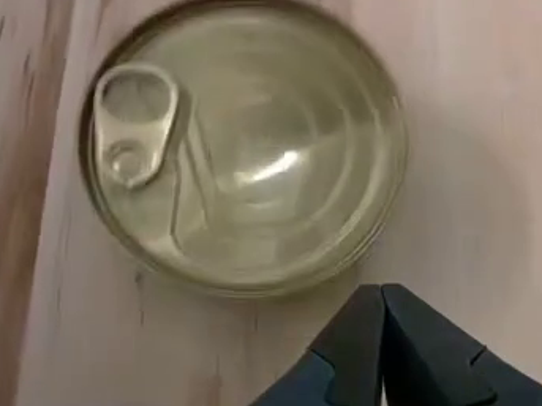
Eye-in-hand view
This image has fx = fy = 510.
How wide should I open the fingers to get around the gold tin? 82 mm
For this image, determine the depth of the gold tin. 136 mm
